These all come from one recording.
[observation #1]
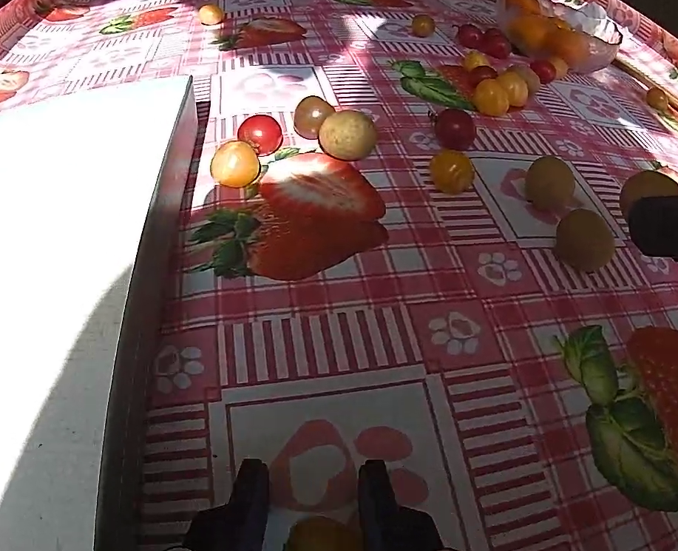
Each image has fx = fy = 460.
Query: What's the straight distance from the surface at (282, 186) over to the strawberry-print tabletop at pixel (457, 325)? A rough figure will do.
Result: 10 centimetres
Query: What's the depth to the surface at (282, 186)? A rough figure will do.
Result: 21 centimetres
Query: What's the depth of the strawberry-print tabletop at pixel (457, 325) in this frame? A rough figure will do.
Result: 16 centimetres
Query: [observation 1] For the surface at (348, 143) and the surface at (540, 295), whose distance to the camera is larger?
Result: The surface at (348, 143)
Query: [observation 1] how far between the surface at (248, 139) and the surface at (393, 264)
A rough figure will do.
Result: 9 centimetres
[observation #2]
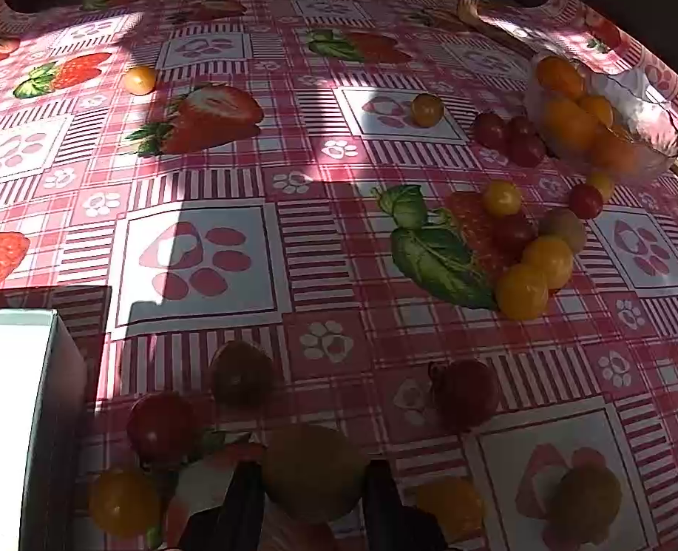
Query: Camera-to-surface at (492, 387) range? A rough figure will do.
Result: 14 centimetres
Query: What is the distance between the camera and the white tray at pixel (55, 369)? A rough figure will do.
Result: 12 centimetres
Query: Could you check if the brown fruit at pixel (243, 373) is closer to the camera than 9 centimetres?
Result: No
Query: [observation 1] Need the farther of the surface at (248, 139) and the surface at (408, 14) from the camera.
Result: The surface at (408, 14)
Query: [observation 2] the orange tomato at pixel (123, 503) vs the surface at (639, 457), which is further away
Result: The surface at (639, 457)
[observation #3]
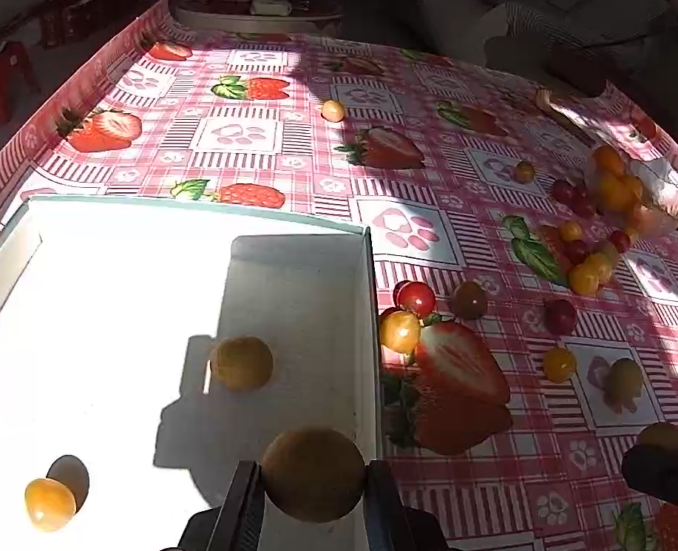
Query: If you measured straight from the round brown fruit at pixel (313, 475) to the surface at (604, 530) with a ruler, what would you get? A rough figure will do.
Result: 18 centimetres
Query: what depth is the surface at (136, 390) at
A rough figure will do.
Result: 19 centimetres
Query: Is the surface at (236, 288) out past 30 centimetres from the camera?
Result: No
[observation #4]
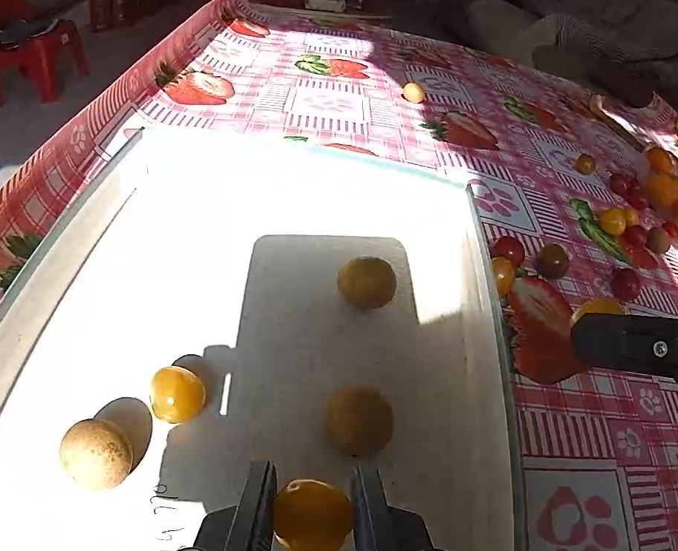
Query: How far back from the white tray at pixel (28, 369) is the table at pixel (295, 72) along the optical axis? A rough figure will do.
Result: 30 centimetres
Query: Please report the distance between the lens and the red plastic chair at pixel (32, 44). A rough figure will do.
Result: 143 centimetres
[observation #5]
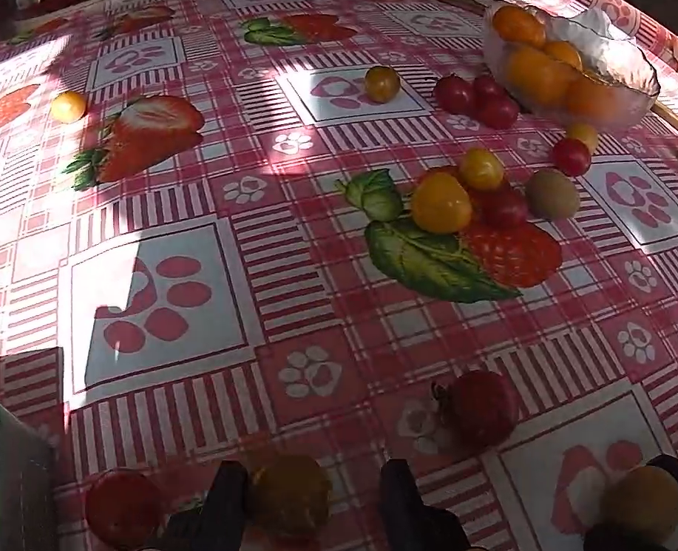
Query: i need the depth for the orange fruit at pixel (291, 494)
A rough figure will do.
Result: 10 centimetres
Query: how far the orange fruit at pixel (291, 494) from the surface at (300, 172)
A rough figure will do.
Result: 14 centimetres
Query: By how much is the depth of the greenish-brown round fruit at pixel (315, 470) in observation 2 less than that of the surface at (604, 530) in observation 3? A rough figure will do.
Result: 7 centimetres
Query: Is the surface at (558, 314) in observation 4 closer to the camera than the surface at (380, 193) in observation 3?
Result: Yes
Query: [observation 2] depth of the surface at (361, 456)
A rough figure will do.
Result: 11 centimetres
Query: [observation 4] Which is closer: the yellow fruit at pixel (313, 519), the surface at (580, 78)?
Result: The yellow fruit at pixel (313, 519)
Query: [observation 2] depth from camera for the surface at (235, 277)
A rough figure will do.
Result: 18 centimetres
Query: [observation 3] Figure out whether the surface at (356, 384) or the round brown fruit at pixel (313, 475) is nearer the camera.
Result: The round brown fruit at pixel (313, 475)
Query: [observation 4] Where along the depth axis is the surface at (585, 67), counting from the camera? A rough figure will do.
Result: 127 centimetres
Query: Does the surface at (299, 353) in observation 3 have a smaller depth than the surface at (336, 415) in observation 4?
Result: No
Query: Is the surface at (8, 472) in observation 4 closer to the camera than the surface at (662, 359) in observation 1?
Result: Yes
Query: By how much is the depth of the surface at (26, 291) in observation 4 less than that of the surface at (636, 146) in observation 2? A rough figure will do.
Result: 6 centimetres
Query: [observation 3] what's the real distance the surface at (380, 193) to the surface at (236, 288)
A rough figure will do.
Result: 15 centimetres
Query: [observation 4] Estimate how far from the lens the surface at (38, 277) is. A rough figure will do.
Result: 18 centimetres
